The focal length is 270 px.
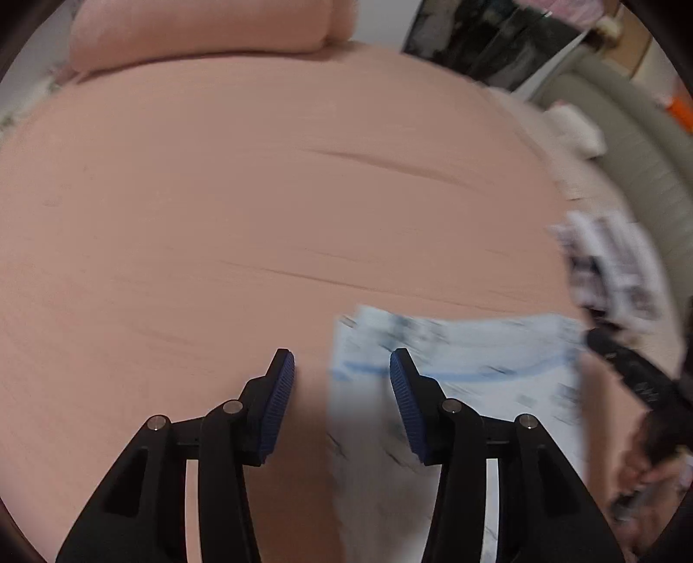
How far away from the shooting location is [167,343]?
0.416ft

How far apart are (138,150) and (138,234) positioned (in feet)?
0.466

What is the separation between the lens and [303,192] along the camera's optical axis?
0.204 metres

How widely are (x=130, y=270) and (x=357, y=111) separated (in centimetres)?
33.1

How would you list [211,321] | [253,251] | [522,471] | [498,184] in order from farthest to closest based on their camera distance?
[498,184]
[253,251]
[211,321]
[522,471]

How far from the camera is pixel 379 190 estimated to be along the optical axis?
22.3 cm

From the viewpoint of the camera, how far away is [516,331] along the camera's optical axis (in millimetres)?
177

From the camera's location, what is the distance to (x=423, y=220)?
0.708ft

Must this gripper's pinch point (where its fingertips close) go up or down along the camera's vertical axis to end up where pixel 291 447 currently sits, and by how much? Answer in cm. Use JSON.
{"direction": "down", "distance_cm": 4.6}

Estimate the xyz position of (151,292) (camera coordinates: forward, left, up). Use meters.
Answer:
(0.139, 0.119, -0.003)

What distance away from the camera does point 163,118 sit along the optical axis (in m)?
0.240

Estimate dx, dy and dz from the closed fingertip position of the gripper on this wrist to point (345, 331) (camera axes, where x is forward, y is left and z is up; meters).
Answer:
(0.022, -0.004, 0.009)

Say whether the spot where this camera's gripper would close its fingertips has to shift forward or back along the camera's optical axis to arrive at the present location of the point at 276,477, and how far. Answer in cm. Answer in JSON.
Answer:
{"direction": "back", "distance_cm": 2.5}

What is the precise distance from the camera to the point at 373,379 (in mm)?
141

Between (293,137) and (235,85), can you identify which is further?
(235,85)

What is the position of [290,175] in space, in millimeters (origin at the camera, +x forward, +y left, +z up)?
(212, 42, 95)

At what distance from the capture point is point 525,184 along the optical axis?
325 mm

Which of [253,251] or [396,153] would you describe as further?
[396,153]

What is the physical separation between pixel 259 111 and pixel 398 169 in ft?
0.618

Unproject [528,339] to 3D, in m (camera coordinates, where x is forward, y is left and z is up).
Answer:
(0.176, -0.154, -0.043)

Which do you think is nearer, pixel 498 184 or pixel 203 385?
pixel 203 385

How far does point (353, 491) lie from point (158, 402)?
0.114 meters

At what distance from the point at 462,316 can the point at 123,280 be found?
23.8 cm

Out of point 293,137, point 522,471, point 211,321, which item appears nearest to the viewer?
point 522,471

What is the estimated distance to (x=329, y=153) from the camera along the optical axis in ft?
0.788

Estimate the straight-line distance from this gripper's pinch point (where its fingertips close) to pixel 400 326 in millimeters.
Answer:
50

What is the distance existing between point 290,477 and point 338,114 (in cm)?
36.8
